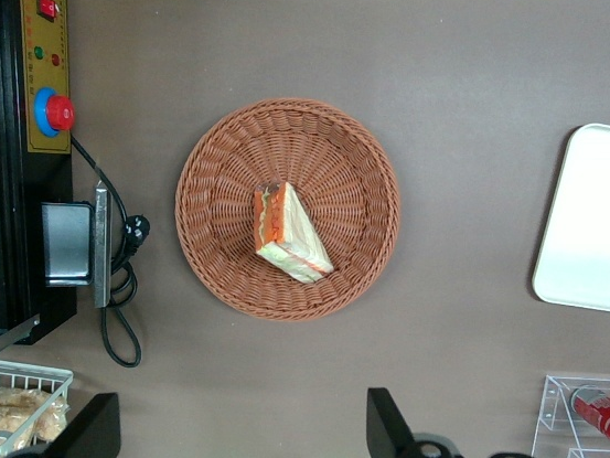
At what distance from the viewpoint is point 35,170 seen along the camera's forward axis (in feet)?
1.644

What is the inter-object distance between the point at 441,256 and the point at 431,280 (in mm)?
39

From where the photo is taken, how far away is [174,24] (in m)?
0.567

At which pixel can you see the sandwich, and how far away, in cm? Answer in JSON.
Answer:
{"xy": [287, 233], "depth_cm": 49.1}

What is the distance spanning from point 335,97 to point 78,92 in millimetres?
347

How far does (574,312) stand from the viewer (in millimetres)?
648

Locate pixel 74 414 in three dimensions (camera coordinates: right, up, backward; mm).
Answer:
(-353, -284, -645)

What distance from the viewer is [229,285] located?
0.582 metres

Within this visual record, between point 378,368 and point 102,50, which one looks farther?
point 378,368

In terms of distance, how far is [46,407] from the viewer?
573 mm

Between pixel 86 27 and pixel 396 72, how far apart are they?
1.367 ft

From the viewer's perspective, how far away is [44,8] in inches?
19.48

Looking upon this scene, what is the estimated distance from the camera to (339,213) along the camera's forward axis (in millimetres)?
595

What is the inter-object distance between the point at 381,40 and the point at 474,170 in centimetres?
22.3

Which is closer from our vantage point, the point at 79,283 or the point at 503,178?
the point at 79,283

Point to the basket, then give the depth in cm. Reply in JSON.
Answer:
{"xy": [356, 142], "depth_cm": 55.3}

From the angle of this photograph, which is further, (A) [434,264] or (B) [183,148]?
(A) [434,264]

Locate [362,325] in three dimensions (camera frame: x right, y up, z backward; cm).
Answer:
(8.6, -14.4, -64.0)

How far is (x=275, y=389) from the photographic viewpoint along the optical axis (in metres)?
0.651
